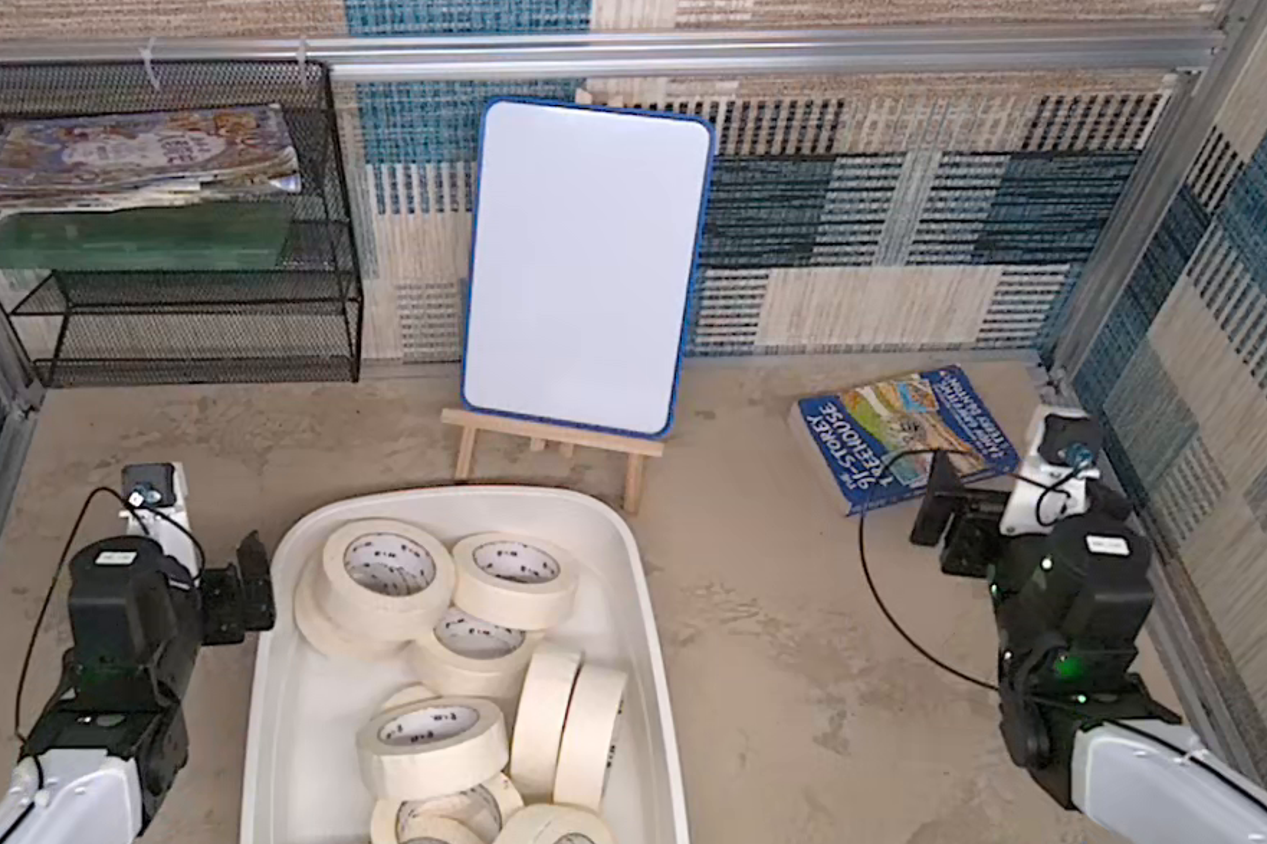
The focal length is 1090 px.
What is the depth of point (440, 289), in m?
1.198
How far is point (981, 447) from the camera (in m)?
1.126
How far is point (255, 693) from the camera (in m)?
0.881
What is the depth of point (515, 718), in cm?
84.6
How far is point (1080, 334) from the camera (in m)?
1.241
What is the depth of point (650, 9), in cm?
96.0
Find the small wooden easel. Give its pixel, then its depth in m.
(636, 449), 1.057 m
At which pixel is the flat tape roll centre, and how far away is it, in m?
(450, 742), 0.817 m
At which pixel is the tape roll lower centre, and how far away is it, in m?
(447, 836), 0.855 m
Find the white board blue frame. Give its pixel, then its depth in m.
(590, 225), 0.979 m
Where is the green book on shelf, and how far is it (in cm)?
(20, 237), 104.7 cm
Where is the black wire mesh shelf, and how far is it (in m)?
(193, 223), 1.060 m
